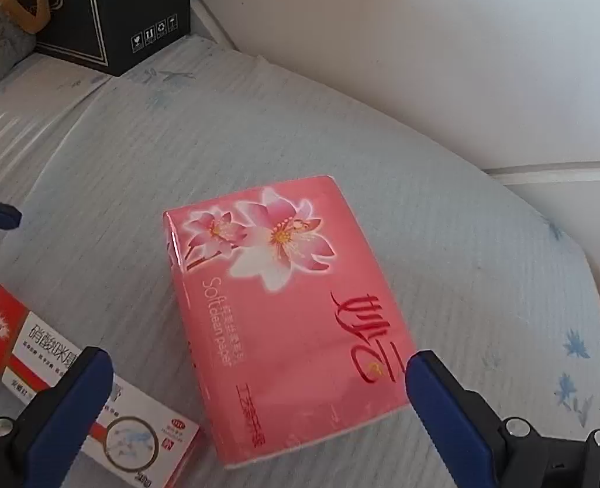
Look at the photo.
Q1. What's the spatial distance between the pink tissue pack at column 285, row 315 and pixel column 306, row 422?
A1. 4.1 cm

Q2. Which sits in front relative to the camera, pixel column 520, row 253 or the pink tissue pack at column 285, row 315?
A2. the pink tissue pack at column 285, row 315

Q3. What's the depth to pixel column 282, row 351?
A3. 12.8 cm

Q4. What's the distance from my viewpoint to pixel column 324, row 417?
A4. 11.7 cm

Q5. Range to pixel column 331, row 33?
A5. 28.1 cm

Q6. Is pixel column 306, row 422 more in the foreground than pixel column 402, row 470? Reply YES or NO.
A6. YES

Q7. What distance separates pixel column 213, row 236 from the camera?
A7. 15.0 cm

